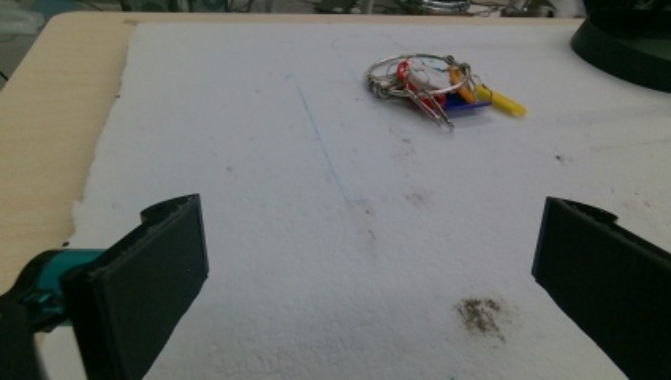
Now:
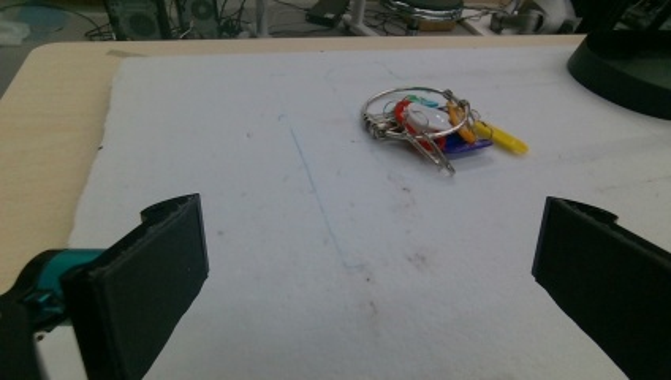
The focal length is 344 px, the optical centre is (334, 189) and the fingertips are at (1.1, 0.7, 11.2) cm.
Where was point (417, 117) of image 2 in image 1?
[419, 75]
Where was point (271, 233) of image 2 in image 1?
[277, 171]
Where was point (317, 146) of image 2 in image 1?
[322, 102]
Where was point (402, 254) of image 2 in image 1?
[401, 193]
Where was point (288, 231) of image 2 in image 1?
[293, 170]
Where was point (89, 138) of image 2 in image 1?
[106, 92]
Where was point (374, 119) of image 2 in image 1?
[377, 79]
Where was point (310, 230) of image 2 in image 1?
[314, 170]
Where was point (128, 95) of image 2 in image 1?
[145, 54]
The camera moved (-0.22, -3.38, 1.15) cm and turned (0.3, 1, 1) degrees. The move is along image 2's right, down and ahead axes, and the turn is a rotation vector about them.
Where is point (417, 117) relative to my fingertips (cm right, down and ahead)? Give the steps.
In image 1: (419, 75)
Lens distortion: small
With the camera's turn undone = (419, 75) rotated by (-0.3, -1, -1) degrees = (411, 76)
Parallax in y = 76 - 117 = -41 px
Pixels from centre = 76 - 189 = -113 px
Depth = (focal length * move down - pixels from centre * move ahead) / parallax = (344 * (-3.38) - (-113) * 1.15) / (-41) = (-1162.72 - (-129.95)) / (-41) = -1032.77 / (-41) = 25.2 cm
Right of the camera = (x - centre x) * depth / focal length = (417 - 334) * 25.2 / 344 = 6.1 cm
Down from the camera = (y - centre y) * depth / focal length = (117 - 189) * 25.2 / 344 = -5.3 cm
From the fingertips = (right, down, depth) - fingertips = (6.1, -5.3, 25.2) - (1.1, 0.7, 11.2) = (5.0, -6.0, 14.0) cm
Is that point where the fingertips would close? no
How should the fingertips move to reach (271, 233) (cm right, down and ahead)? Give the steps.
In image 1: (277, 171)
Lens distortion: small
With the camera's turn undone = (277, 171) rotated by (-0.3, -1, -1) degrees = (271, 174)
Parallax in y = 174 - 233 = -59 px
Pixels from centre = 174 - 189 = -15 px
Depth = (focal length * move down - pixels from centre * move ahead) / parallax = (344 * (-3.38) - (-15) * 1.15) / (-59) = (-1162.72 - (-17.25)) / (-59) = -1145.47 / (-59) = 19.4 cm
Right of the camera = (x - centre x) * depth / focal length = (271 - 334) * 19.4 / 344 = -3.6 cm
Down from the camera = (y - centre y) * depth / focal length = (233 - 189) * 19.4 / 344 = 2.5 cm
From the fingertips = (right, down, depth) - fingertips = (-3.6, 2.5, 19.4) - (1.1, 0.7, 11.2) = (-4.7, 1.8, 8.2) cm
Is that point where the fingertips would close? no
